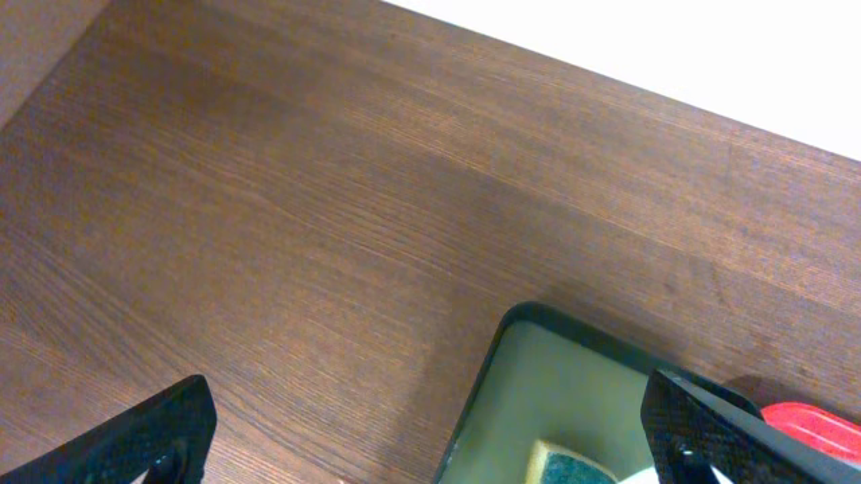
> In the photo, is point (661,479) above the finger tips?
Nope
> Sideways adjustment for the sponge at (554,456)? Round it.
9 centimetres right
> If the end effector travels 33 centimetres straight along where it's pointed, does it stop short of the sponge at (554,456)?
Nope
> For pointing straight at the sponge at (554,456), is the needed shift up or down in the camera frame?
Down
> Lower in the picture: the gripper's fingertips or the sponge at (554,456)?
The sponge at (554,456)
